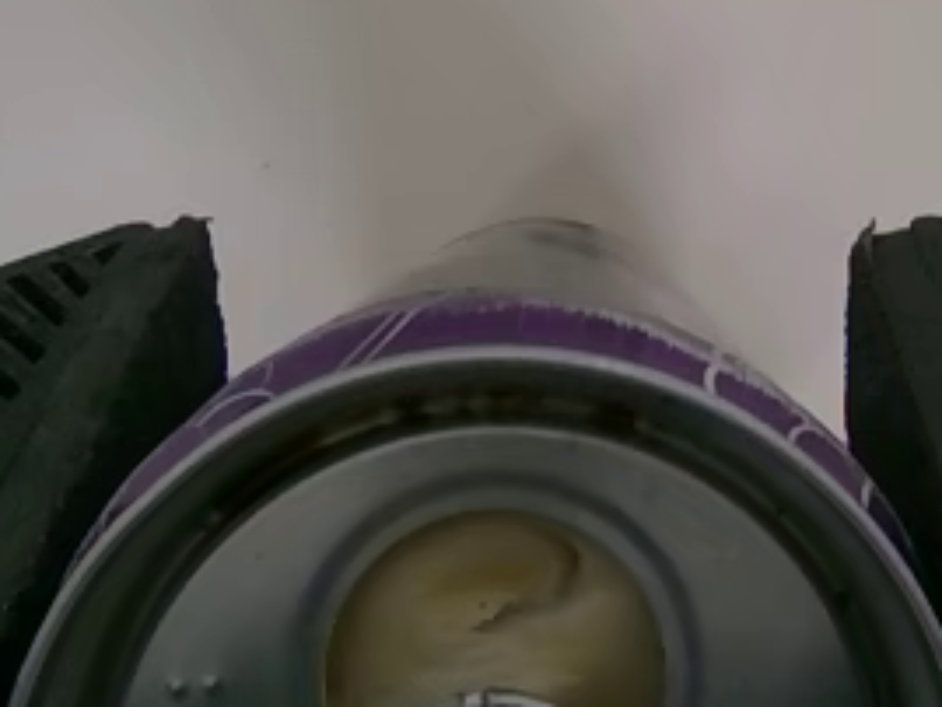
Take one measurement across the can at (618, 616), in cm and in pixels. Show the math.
Actual size ≈ 5.0 cm
Endpoints: (50, 616), (929, 616)
Size in the image = 929 − 50 = 879 px
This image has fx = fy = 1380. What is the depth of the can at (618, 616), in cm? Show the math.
Depth = focal length × actual size ÷ size in the image = 1380 × 5.0 ÷ 879 = 7.8 cm
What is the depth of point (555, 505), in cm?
8.2
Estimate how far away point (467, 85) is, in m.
0.24
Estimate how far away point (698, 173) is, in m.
0.24
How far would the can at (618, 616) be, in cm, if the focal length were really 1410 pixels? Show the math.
Depth = focal length × actual size ÷ size in the image = 1410 × 5.0 ÷ 879 = 8.0 cm
